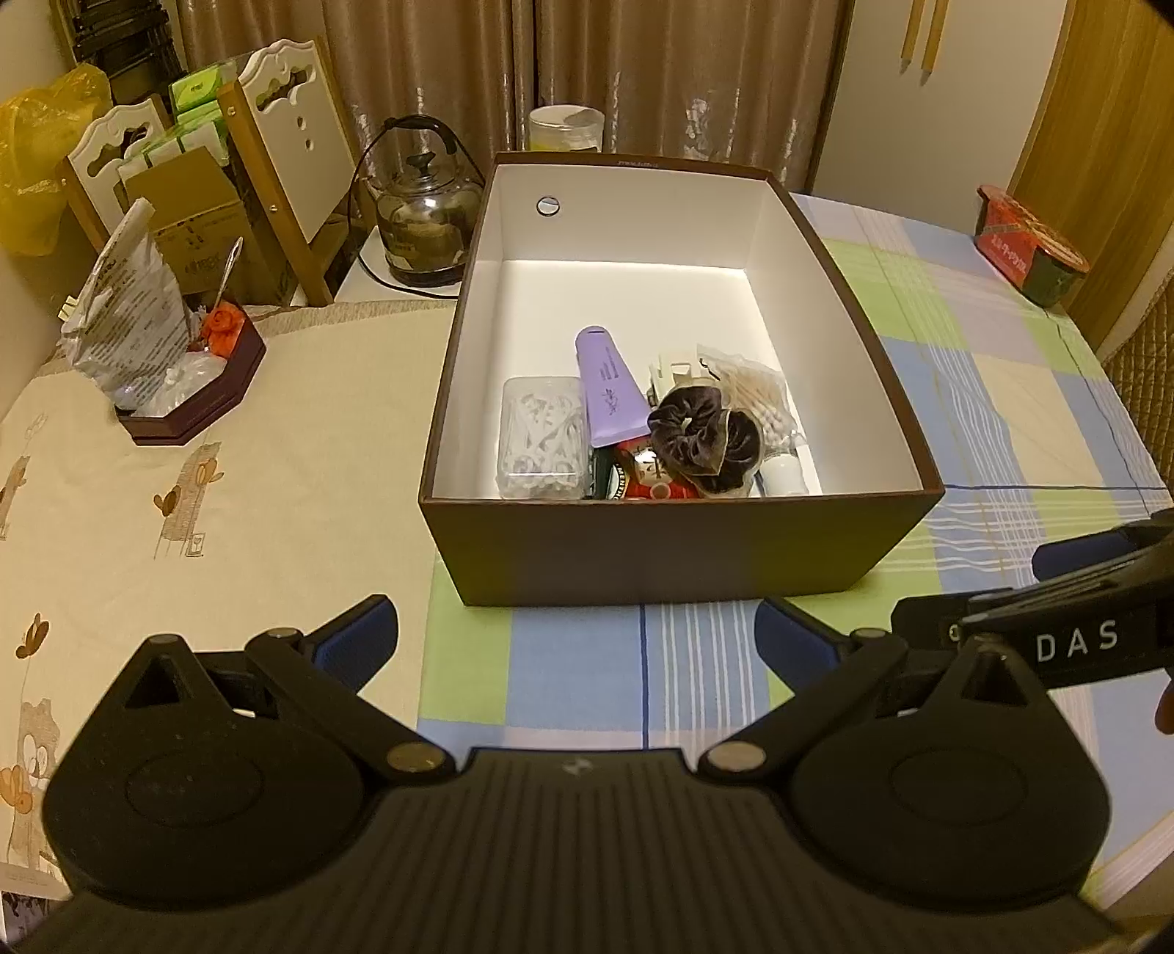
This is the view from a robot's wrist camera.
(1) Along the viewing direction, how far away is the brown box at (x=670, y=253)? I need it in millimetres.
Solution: 487 millimetres.
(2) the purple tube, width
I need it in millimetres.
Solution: 36 millimetres.
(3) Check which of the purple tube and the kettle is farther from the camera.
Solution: The kettle.
